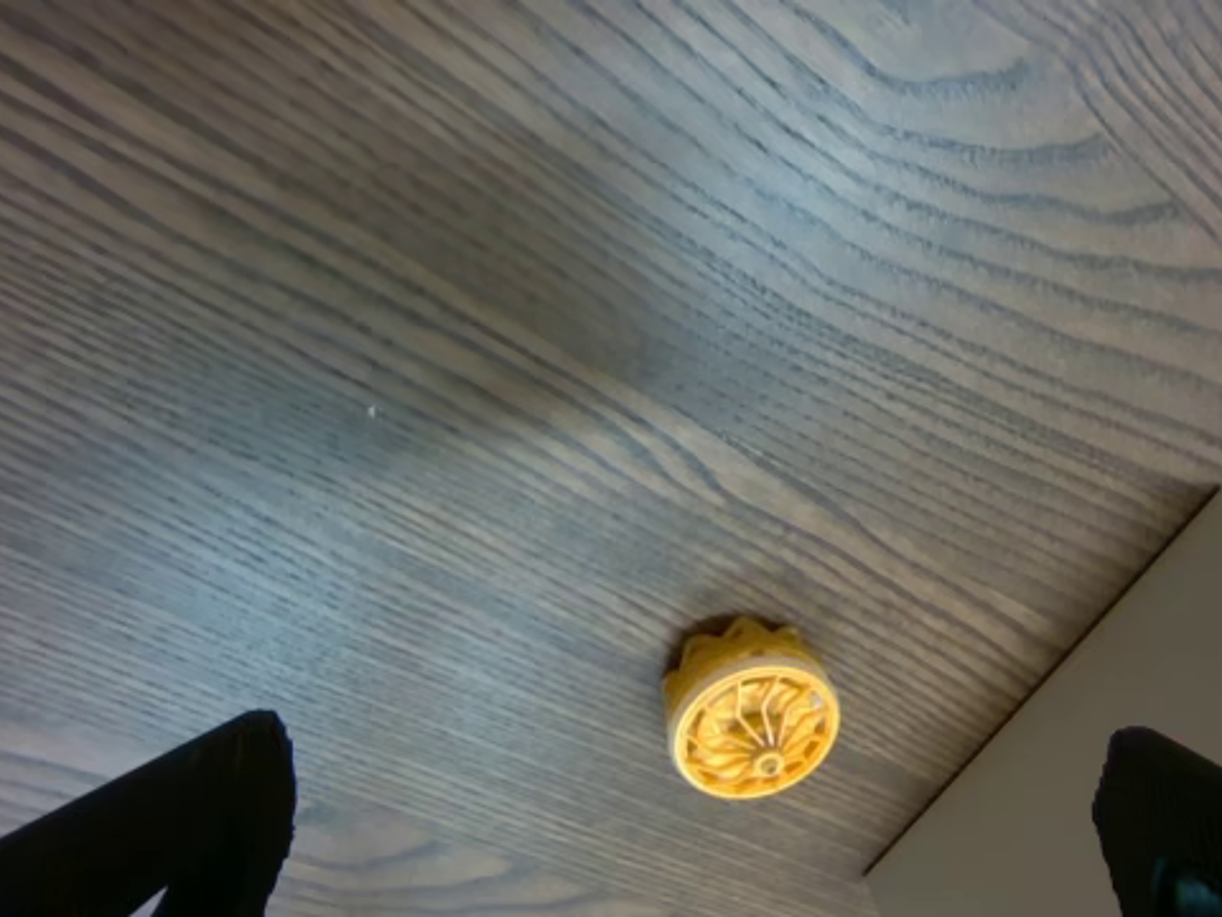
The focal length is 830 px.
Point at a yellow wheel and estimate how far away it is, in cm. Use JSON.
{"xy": [752, 704], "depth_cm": 23.8}
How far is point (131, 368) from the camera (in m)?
0.192
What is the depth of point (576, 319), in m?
0.207
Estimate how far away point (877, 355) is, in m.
0.226
